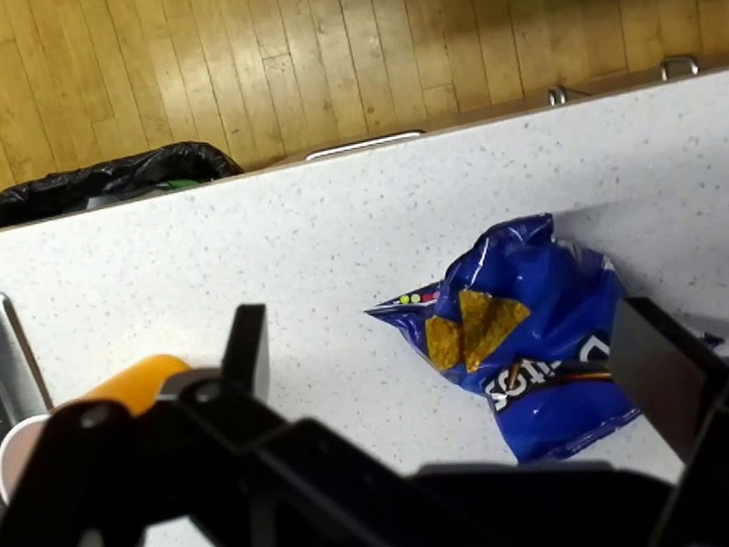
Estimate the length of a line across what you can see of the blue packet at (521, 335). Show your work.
True size: about 12.1 cm
Edges: (465, 253), (593, 442)
Size in the image = sqrt((593 - 465)^2 + (442 - 253)^2) = 228 px
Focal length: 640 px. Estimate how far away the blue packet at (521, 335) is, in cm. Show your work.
Distance = focal length * true size / size in the image = 640 * 12.1 / 228 = 34.0 cm
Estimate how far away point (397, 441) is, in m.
0.427
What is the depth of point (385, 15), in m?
1.290
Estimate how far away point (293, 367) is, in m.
0.431
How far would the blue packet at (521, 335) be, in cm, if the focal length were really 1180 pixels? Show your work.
Distance = focal length * true size / size in the image = 1180 * 12.1 / 228 = 62.6 cm
